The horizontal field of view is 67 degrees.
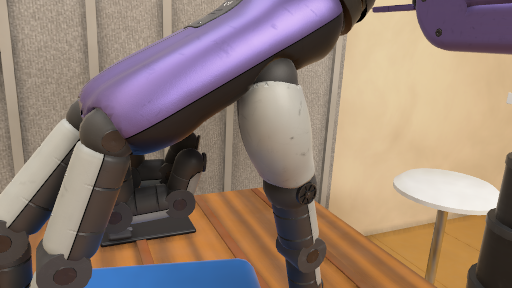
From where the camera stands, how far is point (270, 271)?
21.66 inches

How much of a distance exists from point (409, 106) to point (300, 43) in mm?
2002

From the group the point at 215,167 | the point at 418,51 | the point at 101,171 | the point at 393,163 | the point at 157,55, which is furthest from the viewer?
the point at 393,163

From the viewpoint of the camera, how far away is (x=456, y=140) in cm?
229.5

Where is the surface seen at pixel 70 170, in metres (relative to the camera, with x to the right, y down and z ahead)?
(-0.097, 0.014, 0.203)

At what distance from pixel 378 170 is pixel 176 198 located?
6.384 feet

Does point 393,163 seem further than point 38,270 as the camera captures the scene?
Yes

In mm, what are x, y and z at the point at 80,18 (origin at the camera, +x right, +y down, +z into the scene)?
(-557, -399, 1230)

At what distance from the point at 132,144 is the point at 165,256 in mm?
412

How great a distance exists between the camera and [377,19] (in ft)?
6.042

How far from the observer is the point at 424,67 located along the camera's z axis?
204.2 centimetres

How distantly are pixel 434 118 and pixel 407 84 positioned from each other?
1.003 feet

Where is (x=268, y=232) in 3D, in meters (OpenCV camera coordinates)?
(0.021, 0.151, 0.662)

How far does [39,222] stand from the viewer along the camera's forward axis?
0.230 m

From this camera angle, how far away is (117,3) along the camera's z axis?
1.262 metres

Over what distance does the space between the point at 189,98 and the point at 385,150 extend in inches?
79.20

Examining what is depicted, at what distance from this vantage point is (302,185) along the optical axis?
0.873 feet

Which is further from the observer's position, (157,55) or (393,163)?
(393,163)

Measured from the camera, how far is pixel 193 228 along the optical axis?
25.40 inches

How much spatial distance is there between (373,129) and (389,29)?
499 mm

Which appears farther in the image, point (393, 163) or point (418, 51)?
point (393, 163)

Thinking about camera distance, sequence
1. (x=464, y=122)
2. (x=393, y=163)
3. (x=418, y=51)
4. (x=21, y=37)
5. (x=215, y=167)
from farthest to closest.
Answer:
1. (x=464, y=122)
2. (x=393, y=163)
3. (x=418, y=51)
4. (x=215, y=167)
5. (x=21, y=37)

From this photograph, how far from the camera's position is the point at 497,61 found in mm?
2264
